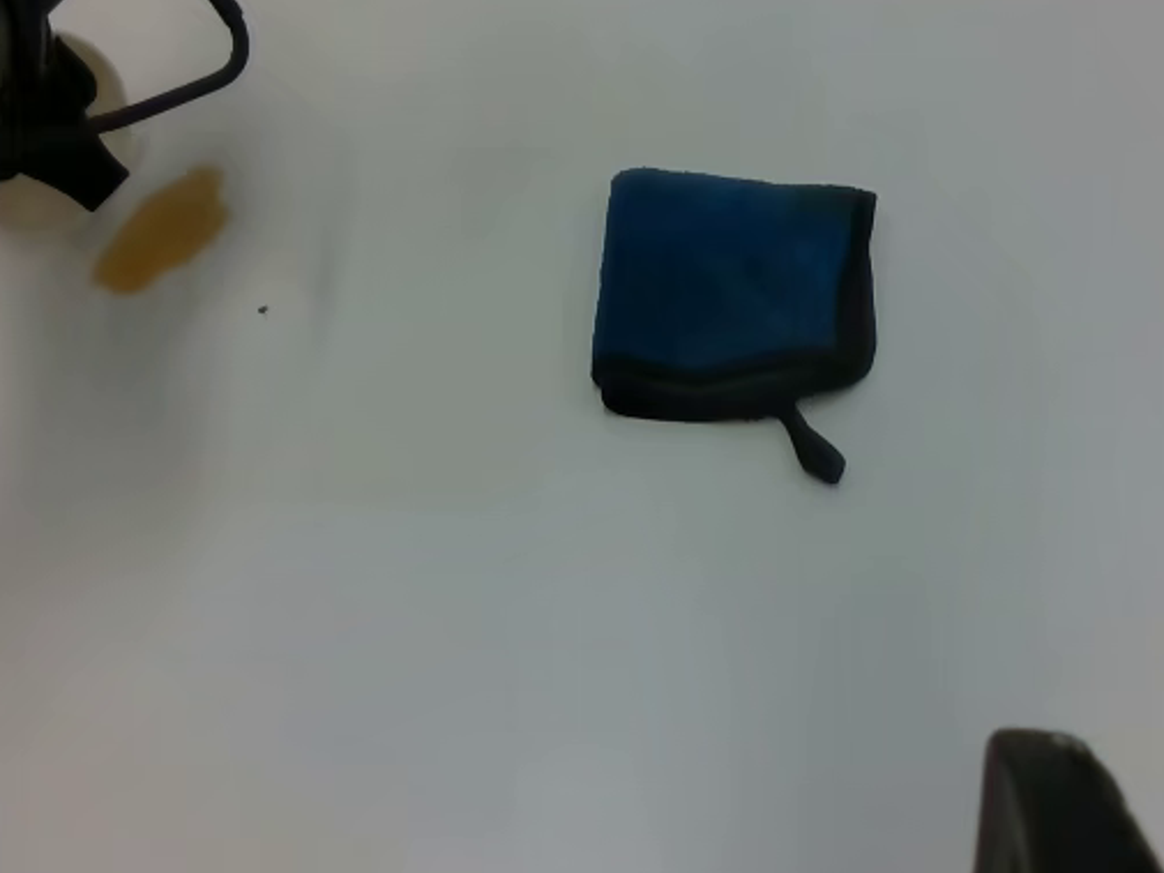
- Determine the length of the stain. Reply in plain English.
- The real-world length of the stain comes to approximately 67mm.
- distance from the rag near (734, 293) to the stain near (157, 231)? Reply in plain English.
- A string stretched from the rag to the stain would measure 260mm.
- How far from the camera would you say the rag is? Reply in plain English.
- From the lens, the rag is about 582mm away.
